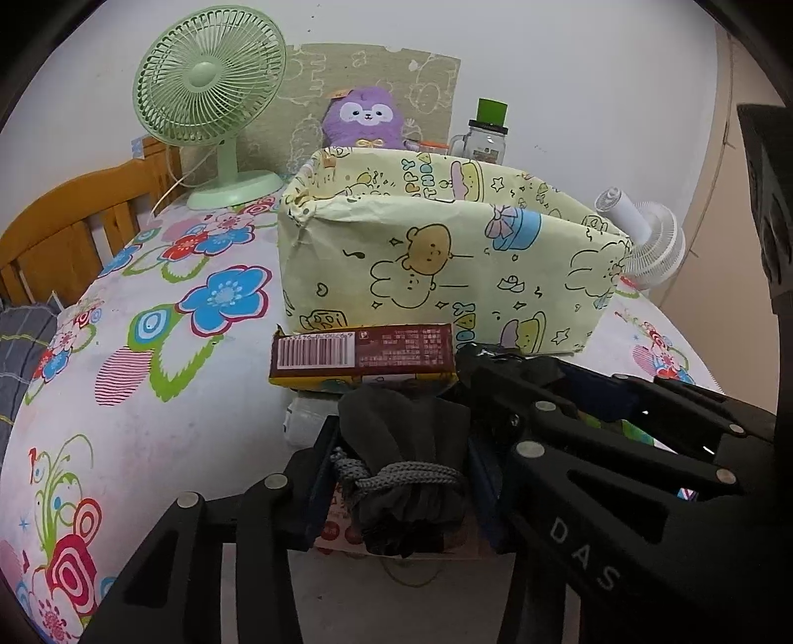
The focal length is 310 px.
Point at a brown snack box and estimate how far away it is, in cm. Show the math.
Position in the image: (362, 351)
Edges: (271, 360), (453, 357)
Apparent span = √((453 − 271)² + (360 − 357)²) = 182 px
True span ≈ 6.9 cm
Depth = focal length × true span / apparent span = 310 × 6.9 / 182 = 11.8 cm
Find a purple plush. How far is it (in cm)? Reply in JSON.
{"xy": [362, 119], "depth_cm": 39.4}
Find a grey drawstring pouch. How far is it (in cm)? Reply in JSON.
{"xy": [403, 455], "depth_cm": 9.2}
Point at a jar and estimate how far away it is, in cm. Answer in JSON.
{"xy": [485, 134], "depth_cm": 41.6}
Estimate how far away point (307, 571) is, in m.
0.094
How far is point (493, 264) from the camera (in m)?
0.133
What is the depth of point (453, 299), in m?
0.144
